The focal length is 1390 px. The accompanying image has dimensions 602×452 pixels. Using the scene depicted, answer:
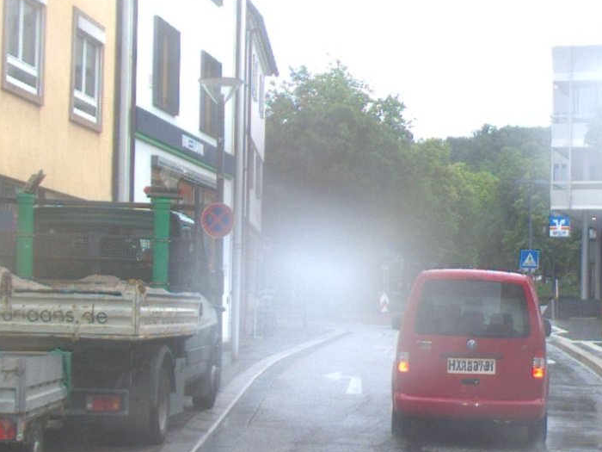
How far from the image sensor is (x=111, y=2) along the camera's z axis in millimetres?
27852

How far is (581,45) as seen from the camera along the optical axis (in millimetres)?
76062

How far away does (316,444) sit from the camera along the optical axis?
14439 millimetres

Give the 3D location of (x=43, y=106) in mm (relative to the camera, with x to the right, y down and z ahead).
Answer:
(-4257, -1895, 24175)

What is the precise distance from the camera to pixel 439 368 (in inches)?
562

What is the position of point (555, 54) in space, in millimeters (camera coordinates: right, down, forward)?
(14063, -9083, 76558)

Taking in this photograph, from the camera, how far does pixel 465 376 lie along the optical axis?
14.2m

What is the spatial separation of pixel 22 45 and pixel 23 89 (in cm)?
74

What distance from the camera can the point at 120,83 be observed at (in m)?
28.2

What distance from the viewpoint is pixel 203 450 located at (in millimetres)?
13534

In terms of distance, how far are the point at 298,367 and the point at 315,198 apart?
34817mm

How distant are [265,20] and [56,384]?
3035cm

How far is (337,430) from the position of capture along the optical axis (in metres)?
15.4

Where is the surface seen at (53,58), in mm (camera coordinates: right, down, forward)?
(-4152, -2707, 24612)

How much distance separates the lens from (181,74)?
103 ft

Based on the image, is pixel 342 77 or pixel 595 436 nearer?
pixel 595 436

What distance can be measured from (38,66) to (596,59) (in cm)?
5589

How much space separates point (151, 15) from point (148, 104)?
5.96 ft

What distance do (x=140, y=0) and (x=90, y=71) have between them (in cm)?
229
